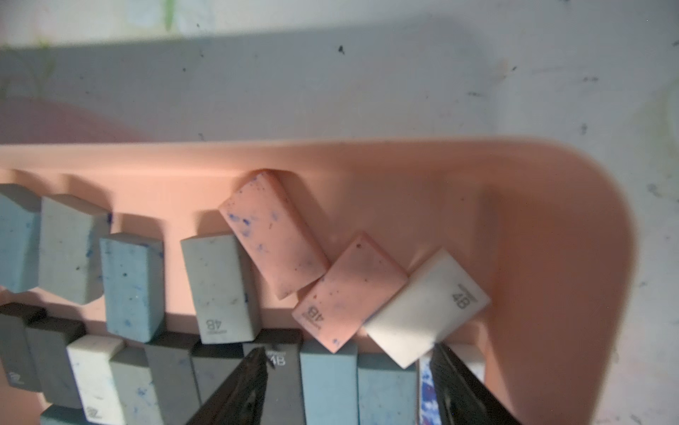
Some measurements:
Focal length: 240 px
What is the distance that the fingertips are from the blue-stained white eraser @ [74, 225] in inches? 5.1in.
